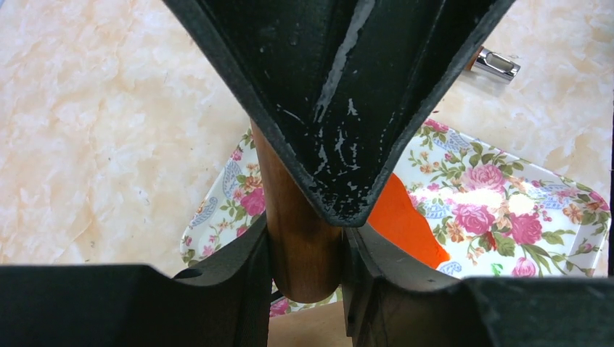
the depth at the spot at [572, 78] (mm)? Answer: Estimated at 280 mm.
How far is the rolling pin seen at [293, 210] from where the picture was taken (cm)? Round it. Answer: Estimated at 9 cm.
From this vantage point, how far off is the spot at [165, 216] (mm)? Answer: It's about 302 mm away.
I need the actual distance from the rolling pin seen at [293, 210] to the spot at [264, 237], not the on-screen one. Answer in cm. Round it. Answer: Around 2 cm.
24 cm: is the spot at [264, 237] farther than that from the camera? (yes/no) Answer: no
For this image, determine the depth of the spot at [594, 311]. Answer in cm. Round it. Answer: Estimated at 3 cm.
